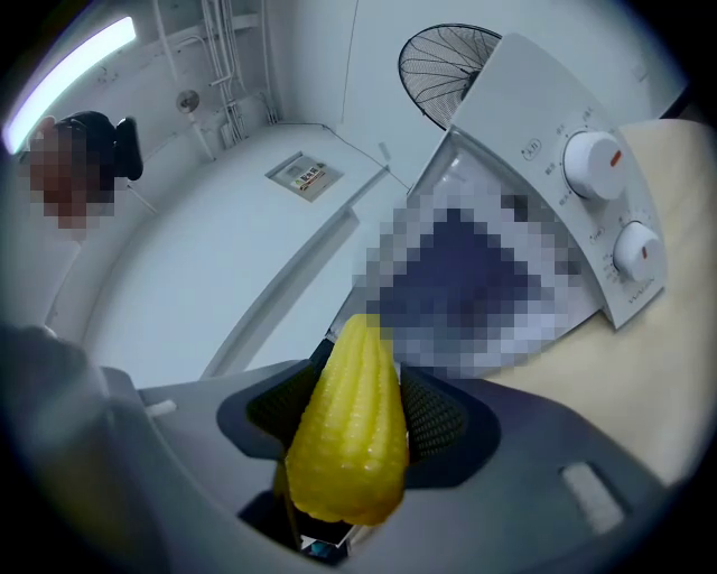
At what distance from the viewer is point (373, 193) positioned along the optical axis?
1.33 metres

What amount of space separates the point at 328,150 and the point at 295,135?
50.4 cm

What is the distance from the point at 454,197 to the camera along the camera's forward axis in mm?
116

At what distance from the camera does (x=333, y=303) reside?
3.708 feet

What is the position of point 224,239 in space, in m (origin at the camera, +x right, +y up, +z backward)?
(-0.956, 0.289, -1.001)

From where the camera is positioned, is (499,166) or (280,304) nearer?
(499,166)

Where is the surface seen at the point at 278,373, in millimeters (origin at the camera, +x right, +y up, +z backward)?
(-37, -43, -67)

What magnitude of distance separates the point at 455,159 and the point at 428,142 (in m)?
1.51

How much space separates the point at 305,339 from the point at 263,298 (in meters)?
0.38

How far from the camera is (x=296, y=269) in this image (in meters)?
1.15

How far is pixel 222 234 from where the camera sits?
1009mm

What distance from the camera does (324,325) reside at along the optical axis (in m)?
1.08

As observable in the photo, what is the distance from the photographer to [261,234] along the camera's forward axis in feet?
3.45

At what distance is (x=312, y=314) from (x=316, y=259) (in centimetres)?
39.7

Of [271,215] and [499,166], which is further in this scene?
[271,215]

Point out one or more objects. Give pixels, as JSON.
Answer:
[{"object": "knob panel", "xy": [606, 214]}, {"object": "corn", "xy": [350, 437]}]

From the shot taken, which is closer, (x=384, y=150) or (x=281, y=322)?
(x=281, y=322)

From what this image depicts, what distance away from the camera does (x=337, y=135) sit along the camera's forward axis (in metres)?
1.47
